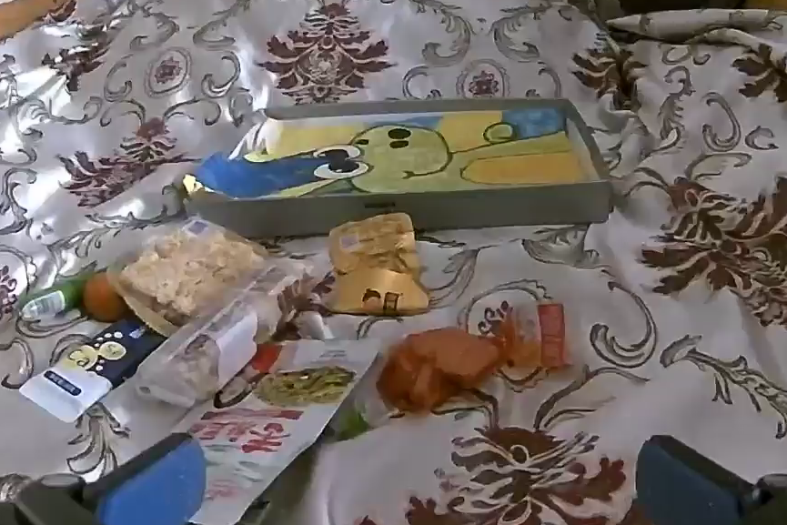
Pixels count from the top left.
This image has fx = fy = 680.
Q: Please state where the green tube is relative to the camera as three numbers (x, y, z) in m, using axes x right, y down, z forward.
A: -0.248, 0.016, 0.408
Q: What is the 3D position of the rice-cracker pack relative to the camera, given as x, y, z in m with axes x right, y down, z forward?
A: -0.158, -0.002, 0.433
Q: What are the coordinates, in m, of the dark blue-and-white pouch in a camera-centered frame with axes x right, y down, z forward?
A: -0.194, 0.052, 0.362
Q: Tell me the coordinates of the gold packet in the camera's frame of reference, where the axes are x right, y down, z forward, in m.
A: -0.032, -0.008, 0.467
